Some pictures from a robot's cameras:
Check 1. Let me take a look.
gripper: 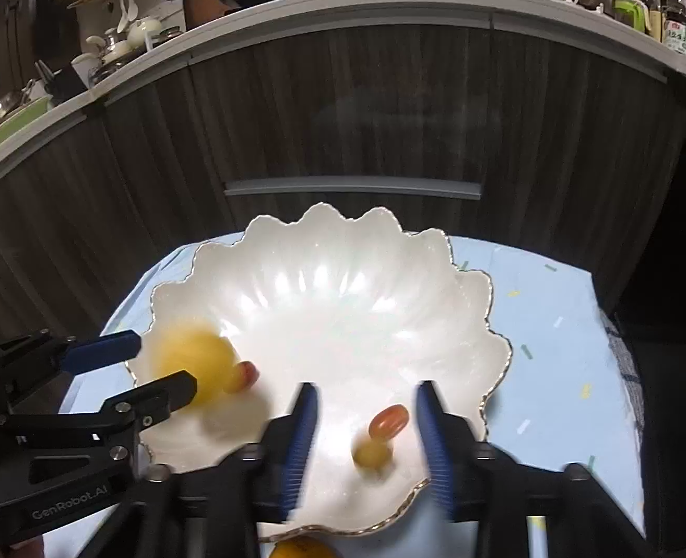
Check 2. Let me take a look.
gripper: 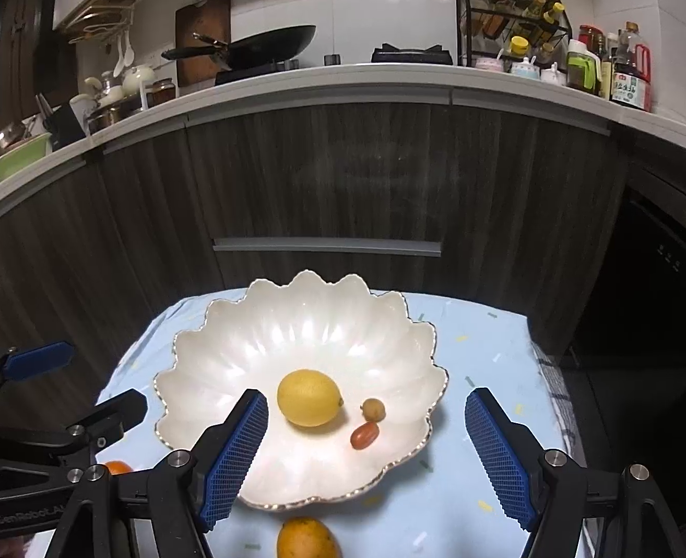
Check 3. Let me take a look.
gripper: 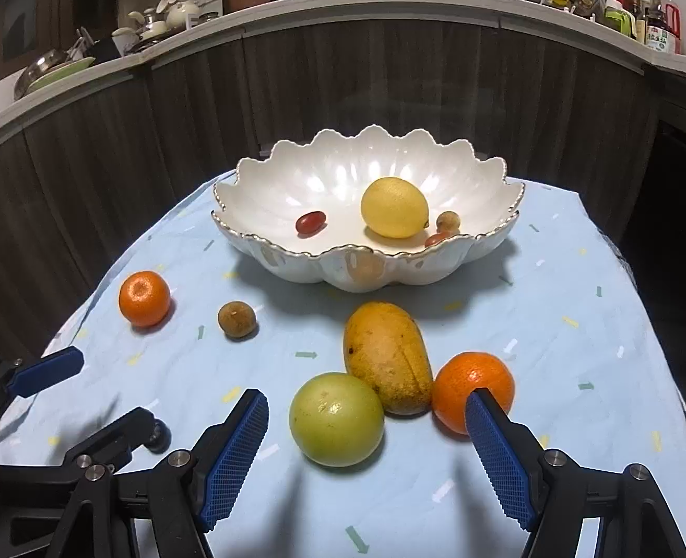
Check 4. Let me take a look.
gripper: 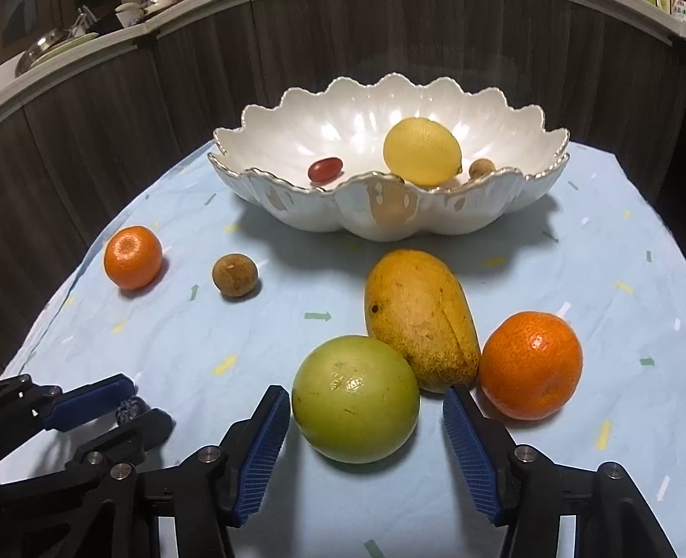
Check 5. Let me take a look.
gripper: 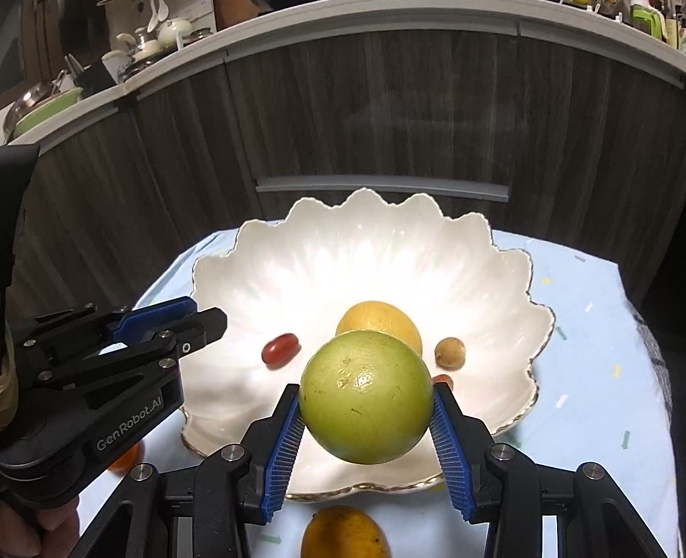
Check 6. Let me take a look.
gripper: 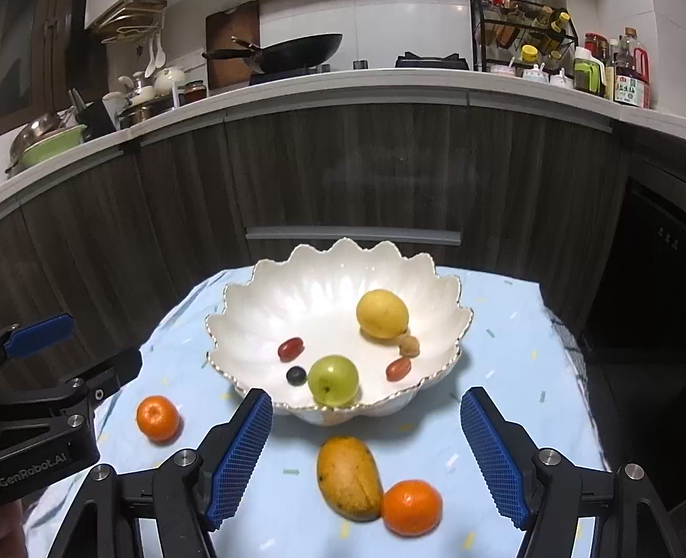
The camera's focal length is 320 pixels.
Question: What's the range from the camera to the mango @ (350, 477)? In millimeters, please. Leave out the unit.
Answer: 206

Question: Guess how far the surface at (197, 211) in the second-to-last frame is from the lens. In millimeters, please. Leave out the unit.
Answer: 889

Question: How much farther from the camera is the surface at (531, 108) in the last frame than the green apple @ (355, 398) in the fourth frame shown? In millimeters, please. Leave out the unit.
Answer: 439

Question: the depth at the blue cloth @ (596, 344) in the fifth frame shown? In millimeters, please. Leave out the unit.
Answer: 210

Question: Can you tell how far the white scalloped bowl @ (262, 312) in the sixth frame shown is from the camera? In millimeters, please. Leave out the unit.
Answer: 404

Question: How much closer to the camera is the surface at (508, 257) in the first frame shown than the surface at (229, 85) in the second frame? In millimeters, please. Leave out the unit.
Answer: 233

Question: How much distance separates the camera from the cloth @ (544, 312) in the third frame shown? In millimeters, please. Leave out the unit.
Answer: 215

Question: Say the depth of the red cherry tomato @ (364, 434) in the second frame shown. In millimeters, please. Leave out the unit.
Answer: 266

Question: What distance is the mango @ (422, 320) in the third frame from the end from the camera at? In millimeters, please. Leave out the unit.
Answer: 127

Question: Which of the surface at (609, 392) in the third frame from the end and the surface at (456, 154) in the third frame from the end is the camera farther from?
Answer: surface at (456, 154) in the third frame from the end

